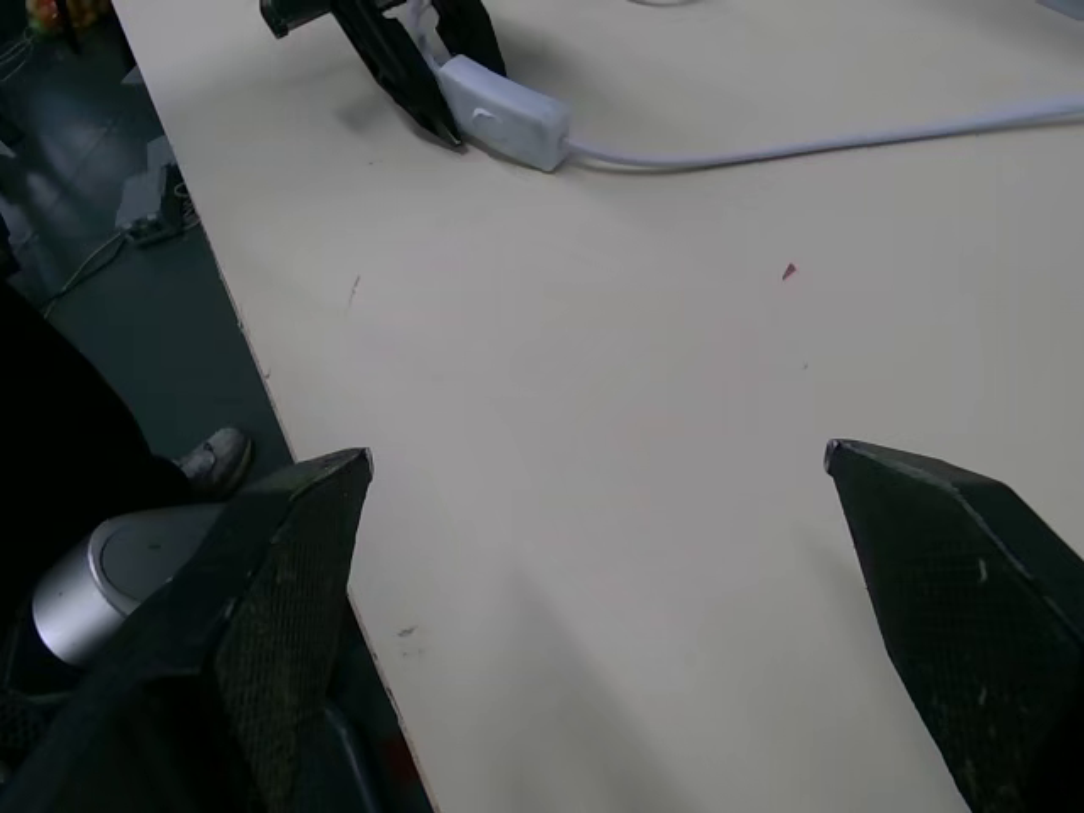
**Question:** Planning a pinch grasp: is the switch at (505, 116) narrower than the 4 centimetres finger gap? Yes or no?
**Answer:** yes

**Question:** The switch at (505, 116) — how long is it?
**Answer:** Best guess, 6 centimetres.

